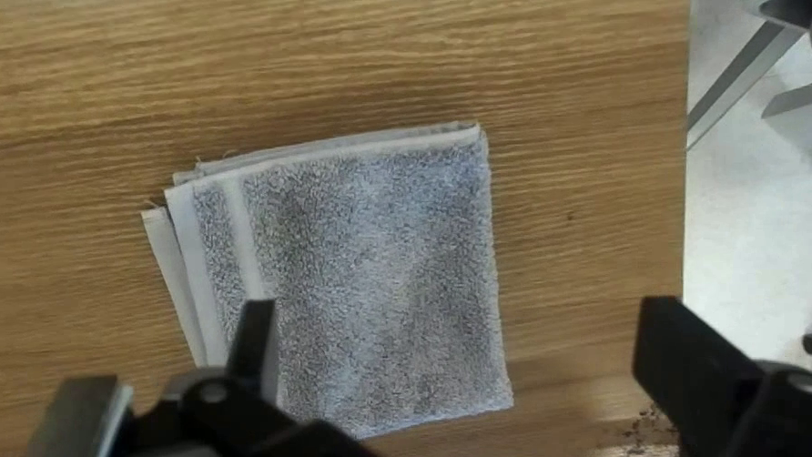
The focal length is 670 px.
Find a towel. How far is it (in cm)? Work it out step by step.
Location: (375, 258)
Endpoints: (180, 316), (495, 264)
Span in the image = √((495 - 180)² + (316 - 264)²) = 319 px
True span ≈ 17.3 cm
Depth = focal length · true span / span in the image = 670 · 17.3 / 319 = 36.3 cm
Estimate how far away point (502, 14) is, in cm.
33.8
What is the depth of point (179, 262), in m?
0.359
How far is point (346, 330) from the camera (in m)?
0.361
